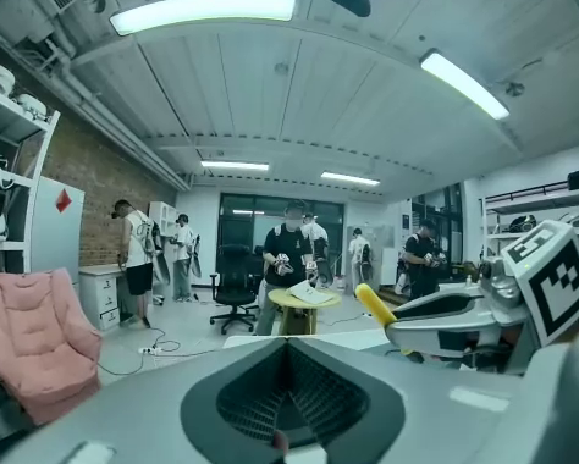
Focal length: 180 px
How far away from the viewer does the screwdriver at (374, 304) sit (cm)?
Along the camera's viewing axis, the screwdriver at (374, 304) is 16.8 centimetres out.
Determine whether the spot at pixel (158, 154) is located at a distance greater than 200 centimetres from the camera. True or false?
true
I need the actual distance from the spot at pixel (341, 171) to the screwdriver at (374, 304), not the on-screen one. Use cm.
In the real scene, the spot at pixel (341, 171) and the screwdriver at (374, 304) are separated by 422.4 centimetres, point to point.
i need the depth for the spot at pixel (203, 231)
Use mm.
From the lens, the spot at pixel (203, 231) is about 4478 millimetres away.
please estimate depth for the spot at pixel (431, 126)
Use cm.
The z-distance from the camera to the spot at pixel (431, 126) is 207.1 centimetres.
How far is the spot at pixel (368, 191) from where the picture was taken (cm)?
The spot at pixel (368, 191) is at a depth of 495.3 centimetres.
